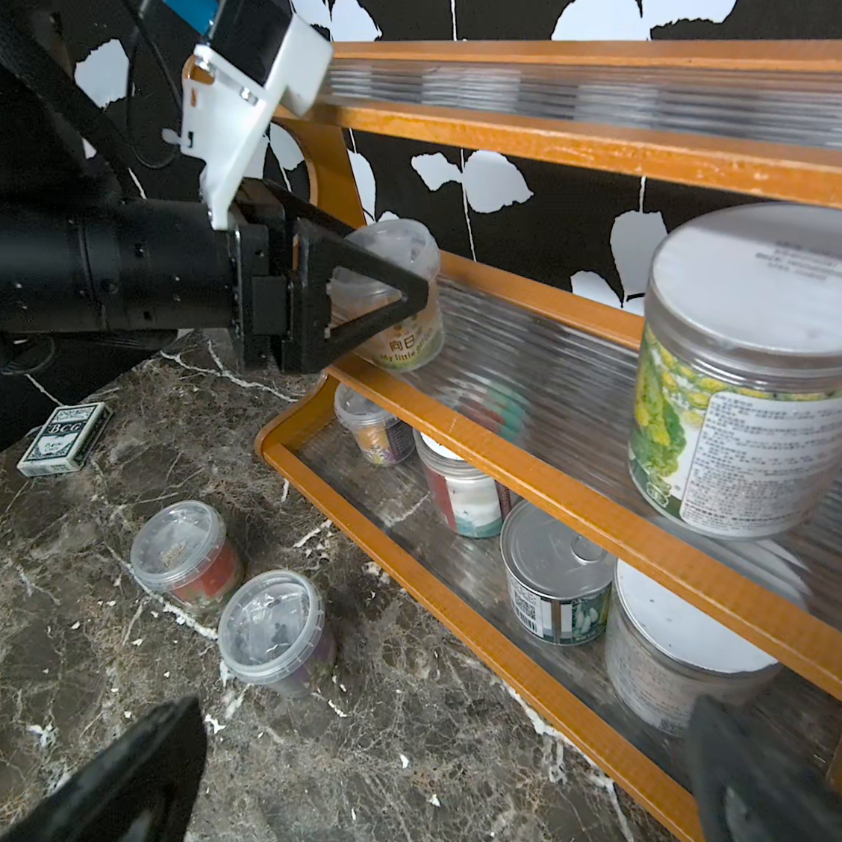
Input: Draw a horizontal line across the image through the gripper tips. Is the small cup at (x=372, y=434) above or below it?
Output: In the image, the small cup at (x=372, y=434) is above the gripper tips.
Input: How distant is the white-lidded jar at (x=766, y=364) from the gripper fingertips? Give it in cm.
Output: 13.5 centimeters away.
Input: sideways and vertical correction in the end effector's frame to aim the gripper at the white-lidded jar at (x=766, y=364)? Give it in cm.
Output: Move 9.9 centimeters right and 3.8 centimeters up.
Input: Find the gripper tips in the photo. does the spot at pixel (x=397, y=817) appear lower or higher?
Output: In the photo, the spot at pixel (x=397, y=817) appears lower than the gripper tips.
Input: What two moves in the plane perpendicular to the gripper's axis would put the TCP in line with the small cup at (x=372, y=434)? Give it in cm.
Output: You'd move 6.0 centimeters left and 10.5 centimeters down.
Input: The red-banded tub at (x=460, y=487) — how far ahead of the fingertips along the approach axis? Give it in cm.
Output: Estimated 24.6 centimeters.
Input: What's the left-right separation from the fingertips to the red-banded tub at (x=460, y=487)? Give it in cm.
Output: Looks like 1.3 centimeters right.
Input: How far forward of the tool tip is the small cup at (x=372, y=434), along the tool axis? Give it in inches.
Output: Around 12.8 inches forward.
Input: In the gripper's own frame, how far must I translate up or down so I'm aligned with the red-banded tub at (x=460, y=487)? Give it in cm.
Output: You'd move 10.5 centimeters down.
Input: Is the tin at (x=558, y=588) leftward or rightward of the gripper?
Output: right
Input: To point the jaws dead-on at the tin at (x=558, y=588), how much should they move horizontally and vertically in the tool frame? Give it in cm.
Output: The gripper should go 7.0 centimeters right and 12.2 centimeters down.
